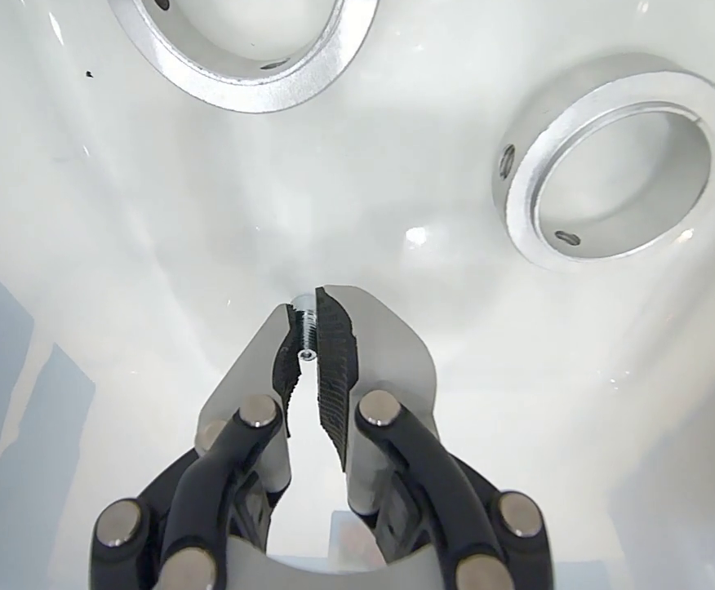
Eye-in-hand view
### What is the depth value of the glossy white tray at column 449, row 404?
6.8 inches

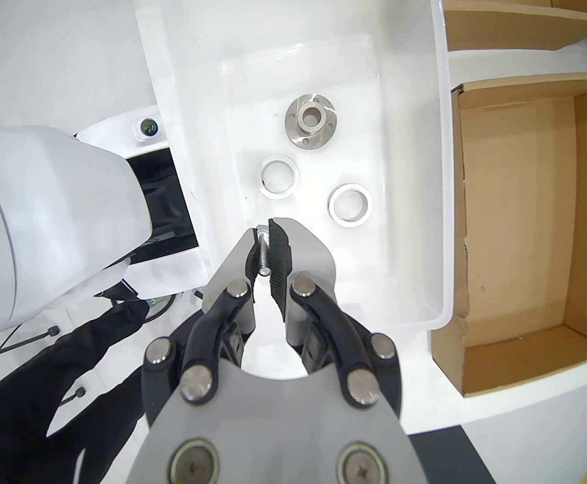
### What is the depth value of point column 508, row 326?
10.8 inches

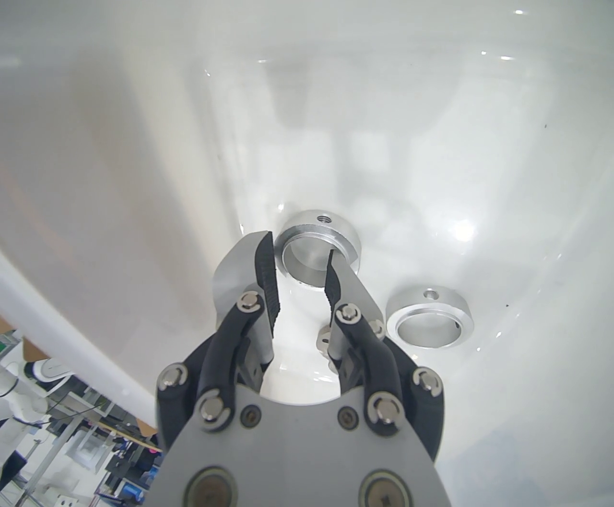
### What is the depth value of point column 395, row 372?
2.7 inches

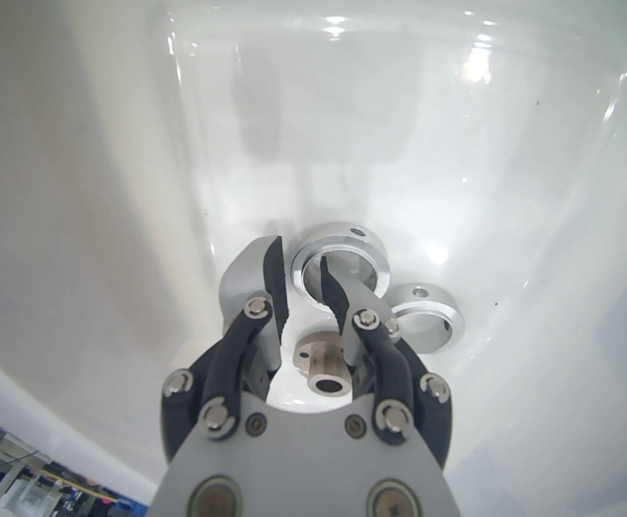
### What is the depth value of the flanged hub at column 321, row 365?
6.1 inches

